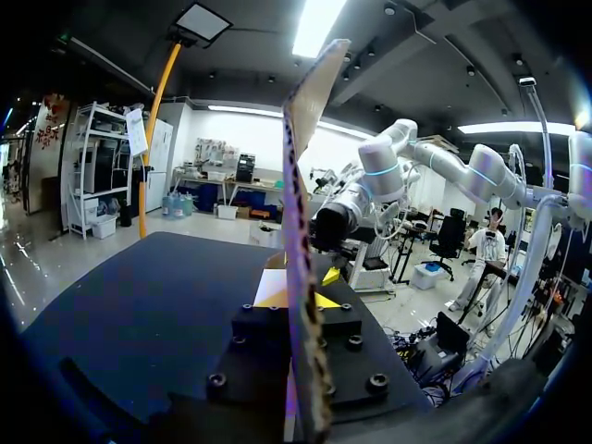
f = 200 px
<question>If you measured from the camera, how much farther would pixel 415,325 be than pixel 434,343?</question>
<answer>Looks like 0.62 meters.</answer>
<question>Is it pixel 215,136 or pixel 151,167 that's farther from the camera?</question>
<answer>It would be pixel 215,136.</answer>
<question>Order pixel 212,219 and pixel 250,240 by distance to the camera: which is closest?</question>
<answer>Pixel 250,240.</answer>
